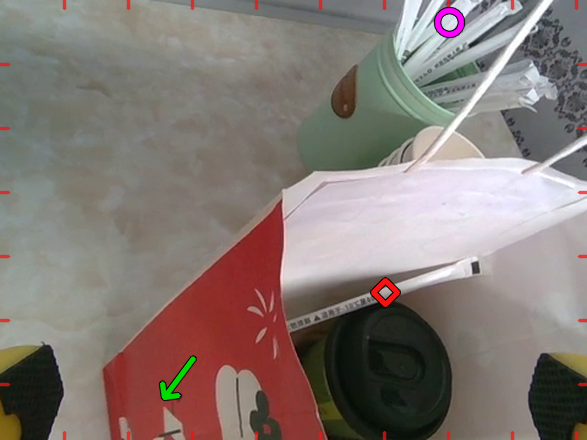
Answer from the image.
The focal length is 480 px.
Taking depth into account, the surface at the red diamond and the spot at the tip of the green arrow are 0.151 metres apart.
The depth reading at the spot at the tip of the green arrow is 0.219 metres.
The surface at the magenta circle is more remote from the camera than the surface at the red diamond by 0.110 metres.
